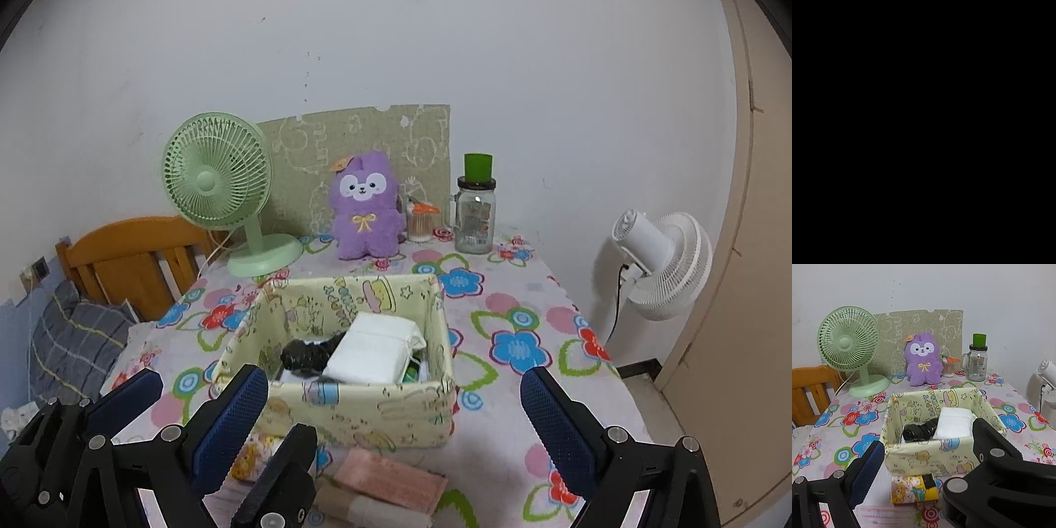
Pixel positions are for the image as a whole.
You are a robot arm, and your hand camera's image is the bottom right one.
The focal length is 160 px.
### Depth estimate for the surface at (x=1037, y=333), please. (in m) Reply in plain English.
The surface at (x=1037, y=333) sits 0.620 meters from the camera.

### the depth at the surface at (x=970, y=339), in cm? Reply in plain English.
The surface at (x=970, y=339) has a depth from the camera of 64.3 centimeters.

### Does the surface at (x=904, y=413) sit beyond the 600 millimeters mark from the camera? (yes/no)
no

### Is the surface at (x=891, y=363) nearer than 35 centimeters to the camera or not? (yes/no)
no

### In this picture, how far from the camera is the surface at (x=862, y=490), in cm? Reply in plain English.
The surface at (x=862, y=490) is at a depth of 7.3 centimeters.

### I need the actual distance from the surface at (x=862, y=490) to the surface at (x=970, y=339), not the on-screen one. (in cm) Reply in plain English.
The straight-line distance between the surface at (x=862, y=490) and the surface at (x=970, y=339) is 69.3 centimeters.

